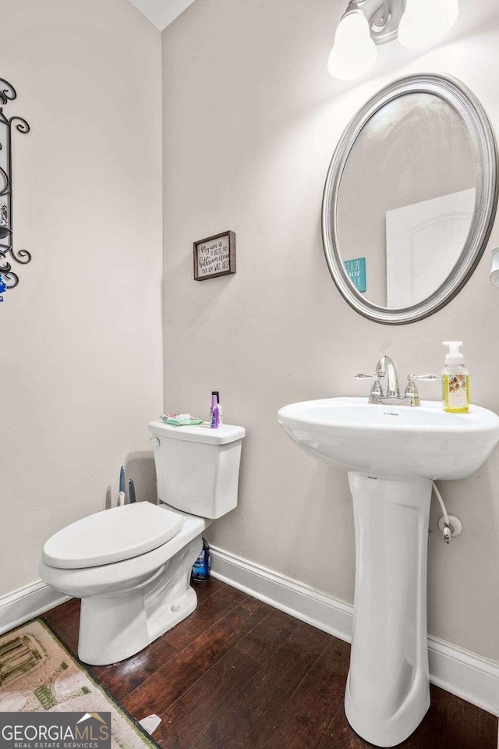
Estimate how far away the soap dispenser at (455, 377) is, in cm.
93.6
